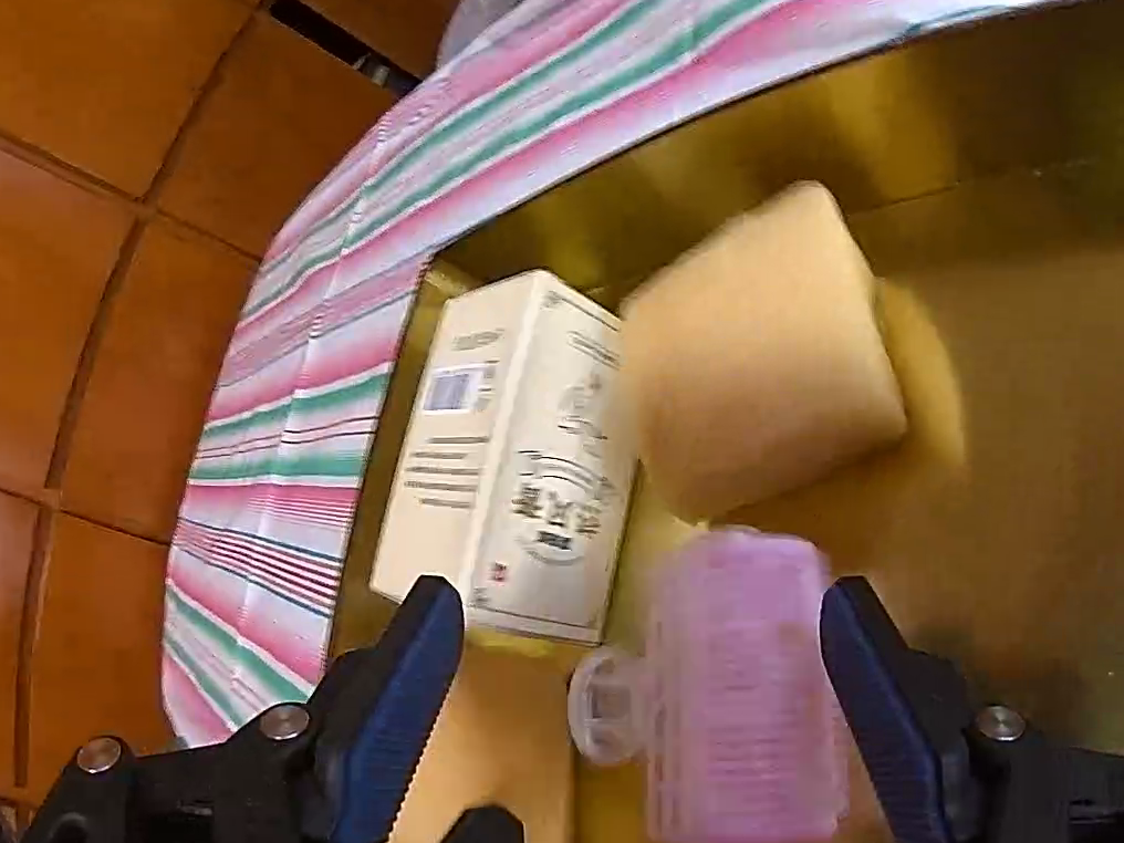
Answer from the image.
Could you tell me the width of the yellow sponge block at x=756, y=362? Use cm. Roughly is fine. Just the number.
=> 6
